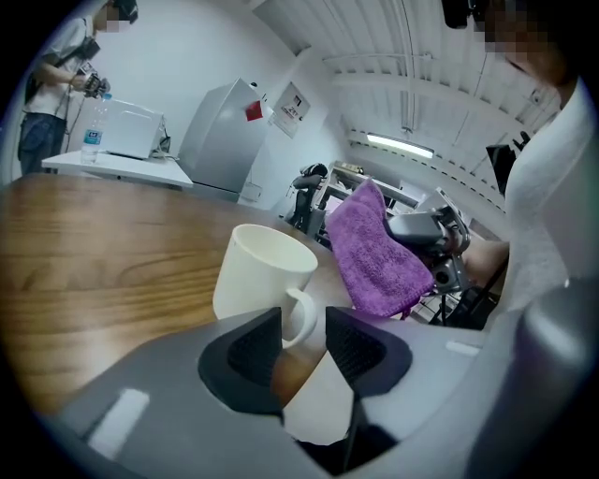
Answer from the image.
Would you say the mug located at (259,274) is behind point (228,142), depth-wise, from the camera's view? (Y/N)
N.

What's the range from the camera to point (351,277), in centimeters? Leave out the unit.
12.6

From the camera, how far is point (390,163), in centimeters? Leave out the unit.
302.4

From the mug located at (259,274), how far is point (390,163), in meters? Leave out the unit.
4.202

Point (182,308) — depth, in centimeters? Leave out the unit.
11.4

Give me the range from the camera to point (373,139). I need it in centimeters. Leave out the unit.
224.0

